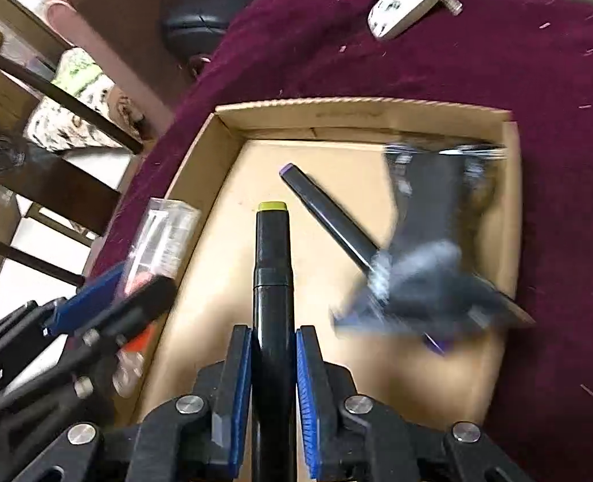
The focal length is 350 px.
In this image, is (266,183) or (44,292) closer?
(266,183)

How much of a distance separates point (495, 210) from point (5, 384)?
265mm

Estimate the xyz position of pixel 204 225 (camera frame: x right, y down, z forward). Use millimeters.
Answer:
(-66, -12, 248)

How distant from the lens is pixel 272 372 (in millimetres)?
105

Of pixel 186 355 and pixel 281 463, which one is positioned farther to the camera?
pixel 186 355

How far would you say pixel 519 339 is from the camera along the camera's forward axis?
0.472ft

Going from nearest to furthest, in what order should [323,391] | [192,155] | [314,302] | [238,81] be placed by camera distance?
[323,391]
[314,302]
[192,155]
[238,81]

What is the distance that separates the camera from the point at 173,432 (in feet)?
0.21

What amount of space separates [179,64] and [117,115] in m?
0.35

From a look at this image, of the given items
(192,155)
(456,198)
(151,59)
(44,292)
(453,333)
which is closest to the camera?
(453,333)

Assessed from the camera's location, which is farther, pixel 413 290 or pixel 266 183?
pixel 266 183

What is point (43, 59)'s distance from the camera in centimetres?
210.8

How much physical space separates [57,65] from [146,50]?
2.05 meters

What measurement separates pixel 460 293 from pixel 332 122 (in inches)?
5.49

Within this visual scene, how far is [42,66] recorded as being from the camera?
2.15 metres

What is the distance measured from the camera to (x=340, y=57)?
0.27 m

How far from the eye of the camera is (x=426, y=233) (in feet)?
0.42

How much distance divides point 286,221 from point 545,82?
0.21 metres

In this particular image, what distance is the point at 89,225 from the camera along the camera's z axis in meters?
0.73

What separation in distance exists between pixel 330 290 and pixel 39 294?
203.7 centimetres

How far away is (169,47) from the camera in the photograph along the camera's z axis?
3.585 feet

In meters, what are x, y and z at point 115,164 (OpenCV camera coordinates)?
(-0.944, -0.407, 1.658)

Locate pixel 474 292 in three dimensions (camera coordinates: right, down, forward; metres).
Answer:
(0.063, 0.018, 0.112)
